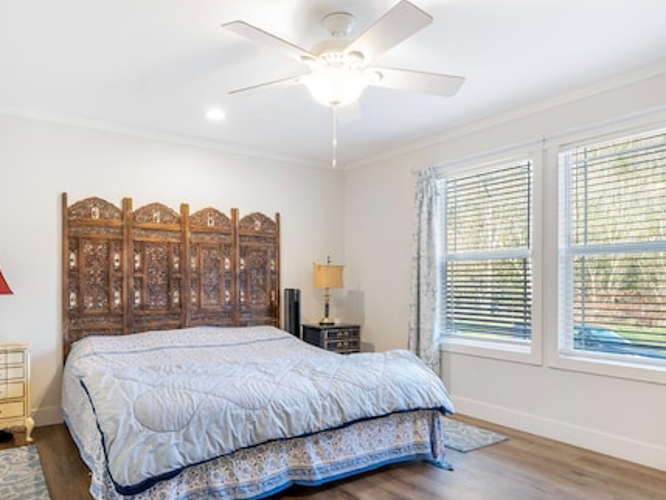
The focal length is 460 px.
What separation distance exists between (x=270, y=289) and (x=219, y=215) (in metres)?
0.99

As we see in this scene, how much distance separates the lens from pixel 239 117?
3939 mm

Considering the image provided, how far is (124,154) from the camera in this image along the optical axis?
413 cm

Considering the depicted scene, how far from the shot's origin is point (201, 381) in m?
2.46

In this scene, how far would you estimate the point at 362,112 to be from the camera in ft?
13.0

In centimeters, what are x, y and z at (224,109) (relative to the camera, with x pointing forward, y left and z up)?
(375, 90, 114)

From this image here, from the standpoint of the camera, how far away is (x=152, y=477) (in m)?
1.90

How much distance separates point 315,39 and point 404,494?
263 centimetres

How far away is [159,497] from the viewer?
2004mm

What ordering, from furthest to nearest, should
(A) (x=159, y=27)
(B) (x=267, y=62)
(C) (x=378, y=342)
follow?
(C) (x=378, y=342), (B) (x=267, y=62), (A) (x=159, y=27)

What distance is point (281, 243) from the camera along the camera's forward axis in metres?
5.16

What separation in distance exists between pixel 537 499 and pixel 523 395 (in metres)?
1.32

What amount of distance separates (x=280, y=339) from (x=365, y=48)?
280cm

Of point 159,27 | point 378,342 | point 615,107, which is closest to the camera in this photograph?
point 159,27

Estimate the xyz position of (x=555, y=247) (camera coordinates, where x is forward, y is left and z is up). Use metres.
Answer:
(3.81, -1.68, 0.01)

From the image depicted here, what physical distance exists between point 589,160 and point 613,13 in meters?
1.28

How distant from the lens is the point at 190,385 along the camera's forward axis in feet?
7.74

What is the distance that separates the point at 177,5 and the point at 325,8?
29.3 inches

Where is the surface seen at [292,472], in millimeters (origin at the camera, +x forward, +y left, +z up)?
(2511, 231, -1232)

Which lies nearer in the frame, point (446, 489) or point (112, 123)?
point (446, 489)

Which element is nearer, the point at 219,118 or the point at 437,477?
the point at 437,477

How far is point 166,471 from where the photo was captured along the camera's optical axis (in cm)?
195

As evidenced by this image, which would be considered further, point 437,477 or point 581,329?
point 581,329
